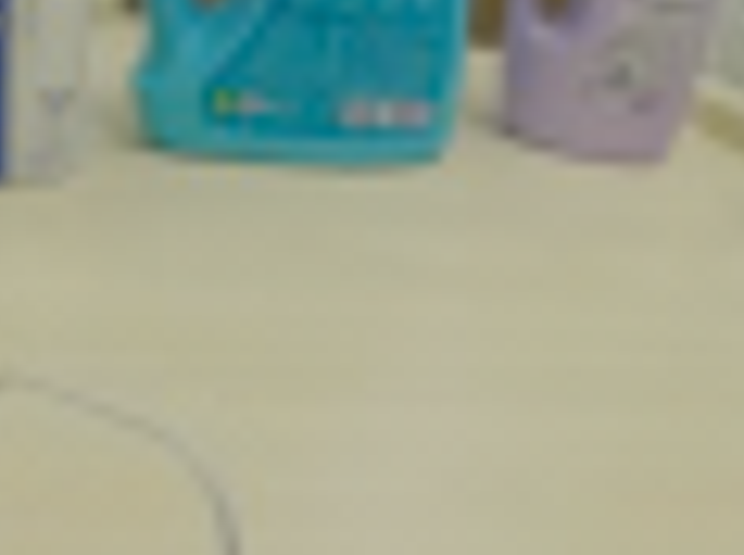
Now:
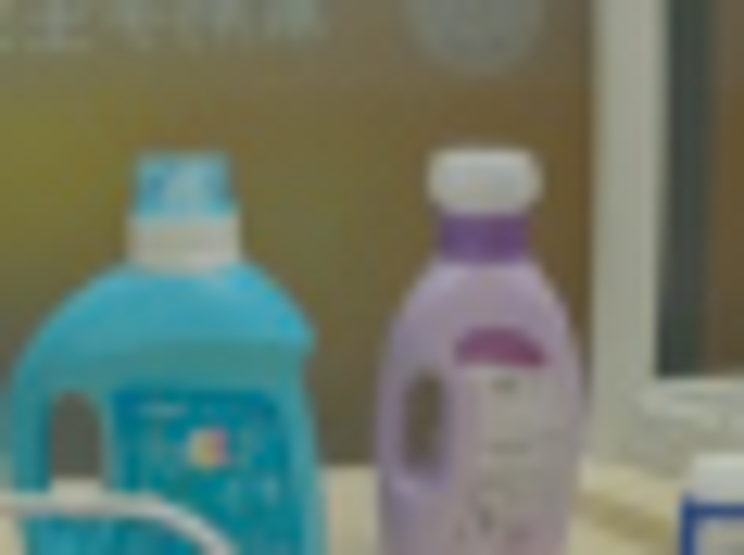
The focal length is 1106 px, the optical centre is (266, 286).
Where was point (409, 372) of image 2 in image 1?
out of view
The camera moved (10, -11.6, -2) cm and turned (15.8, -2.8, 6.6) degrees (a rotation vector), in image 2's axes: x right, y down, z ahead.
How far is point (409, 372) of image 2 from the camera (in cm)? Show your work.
Match in image 1: out of view, so can't triangulate
Estimated depth ~ 66.1 cm
